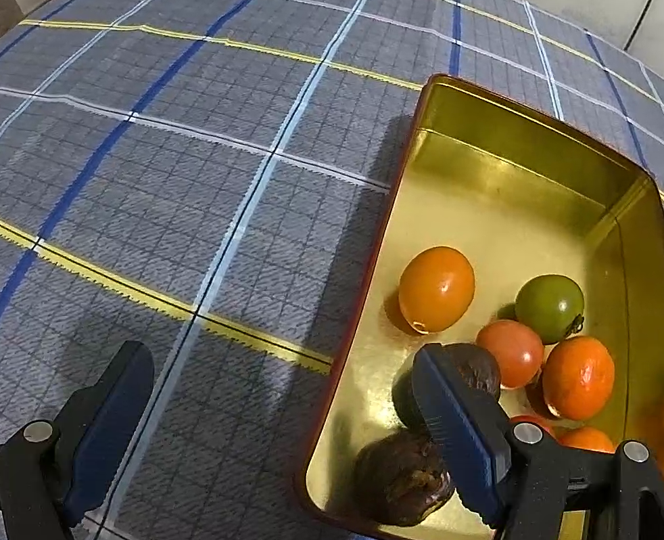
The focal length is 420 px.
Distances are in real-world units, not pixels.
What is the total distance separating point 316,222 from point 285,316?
5.7 cm

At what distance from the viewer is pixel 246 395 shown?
172 millimetres

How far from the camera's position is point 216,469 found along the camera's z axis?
154mm

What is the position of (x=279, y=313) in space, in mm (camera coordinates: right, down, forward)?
(-24, 21, 193)

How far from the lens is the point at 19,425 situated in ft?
0.47

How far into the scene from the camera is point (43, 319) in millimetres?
169

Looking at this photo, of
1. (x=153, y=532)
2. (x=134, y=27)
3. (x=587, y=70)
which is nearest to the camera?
(x=153, y=532)

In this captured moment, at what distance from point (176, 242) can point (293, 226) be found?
0.06m

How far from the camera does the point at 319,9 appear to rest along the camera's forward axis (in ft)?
1.12

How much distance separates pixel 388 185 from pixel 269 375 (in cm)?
12.9

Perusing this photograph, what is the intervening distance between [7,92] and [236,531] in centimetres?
35.5

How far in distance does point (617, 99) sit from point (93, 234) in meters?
0.52

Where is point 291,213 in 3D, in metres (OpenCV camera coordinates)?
(-0.021, -0.030, 0.221)

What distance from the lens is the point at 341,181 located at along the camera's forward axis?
0.24 metres

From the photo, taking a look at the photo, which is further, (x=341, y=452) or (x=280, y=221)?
(x=280, y=221)

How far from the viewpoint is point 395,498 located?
0.445 feet

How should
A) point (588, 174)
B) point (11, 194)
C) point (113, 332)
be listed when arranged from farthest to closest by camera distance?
1. point (588, 174)
2. point (11, 194)
3. point (113, 332)

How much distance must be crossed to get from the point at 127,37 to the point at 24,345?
0.909ft

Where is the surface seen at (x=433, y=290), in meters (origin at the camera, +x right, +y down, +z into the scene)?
(0.044, 0.009, 0.175)

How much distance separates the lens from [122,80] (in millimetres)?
260

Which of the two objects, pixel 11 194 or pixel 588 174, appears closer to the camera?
pixel 11 194

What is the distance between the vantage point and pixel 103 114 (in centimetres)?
24.1

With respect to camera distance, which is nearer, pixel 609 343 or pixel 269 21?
pixel 609 343
